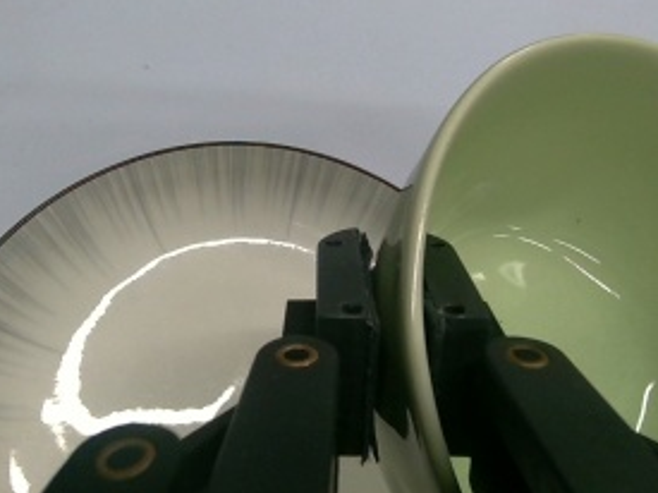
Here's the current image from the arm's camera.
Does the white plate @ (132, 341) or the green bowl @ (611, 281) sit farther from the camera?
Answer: the white plate
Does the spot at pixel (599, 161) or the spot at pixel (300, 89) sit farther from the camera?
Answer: the spot at pixel (300, 89)
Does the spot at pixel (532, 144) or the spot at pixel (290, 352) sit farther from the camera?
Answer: the spot at pixel (532, 144)
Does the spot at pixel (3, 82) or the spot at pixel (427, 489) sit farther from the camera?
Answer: the spot at pixel (3, 82)
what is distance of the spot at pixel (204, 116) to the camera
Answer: ~22.1 centimeters
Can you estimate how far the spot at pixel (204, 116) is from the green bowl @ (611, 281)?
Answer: ~16.6 centimeters
